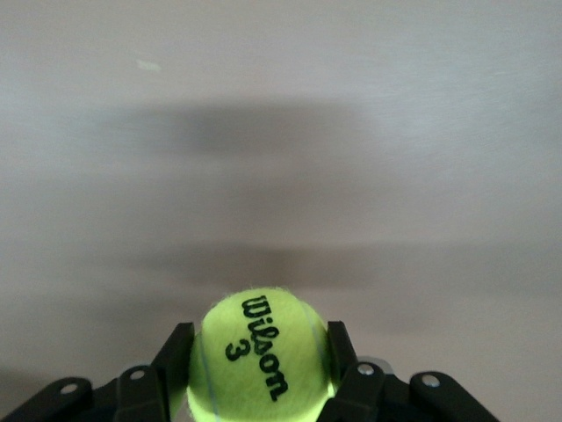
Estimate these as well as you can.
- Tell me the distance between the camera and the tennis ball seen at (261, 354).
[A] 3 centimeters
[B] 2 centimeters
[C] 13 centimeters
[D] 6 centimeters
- C
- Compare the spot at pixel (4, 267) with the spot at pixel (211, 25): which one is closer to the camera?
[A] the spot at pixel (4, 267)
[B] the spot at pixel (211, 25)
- B
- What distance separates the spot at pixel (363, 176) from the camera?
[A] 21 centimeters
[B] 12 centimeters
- A
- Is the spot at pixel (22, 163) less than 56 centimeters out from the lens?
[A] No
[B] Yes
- B
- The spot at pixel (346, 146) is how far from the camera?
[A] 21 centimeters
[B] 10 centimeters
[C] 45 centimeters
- A
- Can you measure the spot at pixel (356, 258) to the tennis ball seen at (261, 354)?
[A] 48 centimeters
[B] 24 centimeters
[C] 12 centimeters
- C
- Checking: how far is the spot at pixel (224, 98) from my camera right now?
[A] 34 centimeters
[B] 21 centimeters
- B
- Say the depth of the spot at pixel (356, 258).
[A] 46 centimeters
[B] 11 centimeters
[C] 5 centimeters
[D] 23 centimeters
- D
